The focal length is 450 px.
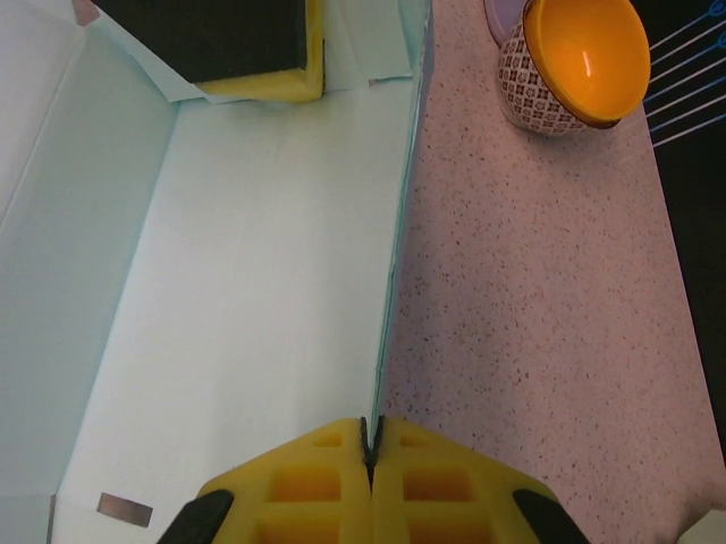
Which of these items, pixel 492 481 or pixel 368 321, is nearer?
pixel 492 481

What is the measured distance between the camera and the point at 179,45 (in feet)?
0.37

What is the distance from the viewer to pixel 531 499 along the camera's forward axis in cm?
6.0

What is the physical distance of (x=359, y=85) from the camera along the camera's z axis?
0.14 metres

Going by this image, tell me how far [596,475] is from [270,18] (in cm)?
37.6

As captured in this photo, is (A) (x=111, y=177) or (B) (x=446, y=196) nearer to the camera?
(A) (x=111, y=177)

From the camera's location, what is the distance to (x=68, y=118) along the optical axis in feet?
0.41

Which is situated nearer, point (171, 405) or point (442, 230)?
point (171, 405)

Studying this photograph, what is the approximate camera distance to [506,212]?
0.35 meters

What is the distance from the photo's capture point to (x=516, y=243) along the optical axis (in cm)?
35.0

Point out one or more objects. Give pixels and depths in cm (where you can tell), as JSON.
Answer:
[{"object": "upright wall", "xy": [399, 227]}, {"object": "pale inner floor", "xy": [250, 283], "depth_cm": 12.9}, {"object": "bowl", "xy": [573, 57], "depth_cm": 36.1}]

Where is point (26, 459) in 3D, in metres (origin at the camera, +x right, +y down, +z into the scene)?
(-0.091, 0.050, 0.119)

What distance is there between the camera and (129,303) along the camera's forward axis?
0.14 m

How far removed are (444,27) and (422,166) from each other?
0.14 metres

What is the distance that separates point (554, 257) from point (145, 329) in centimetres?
32.6

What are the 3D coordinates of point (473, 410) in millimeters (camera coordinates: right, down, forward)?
(73, 90, 296)

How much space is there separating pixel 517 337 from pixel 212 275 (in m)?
0.26

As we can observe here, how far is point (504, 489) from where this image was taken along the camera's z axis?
0.206 ft
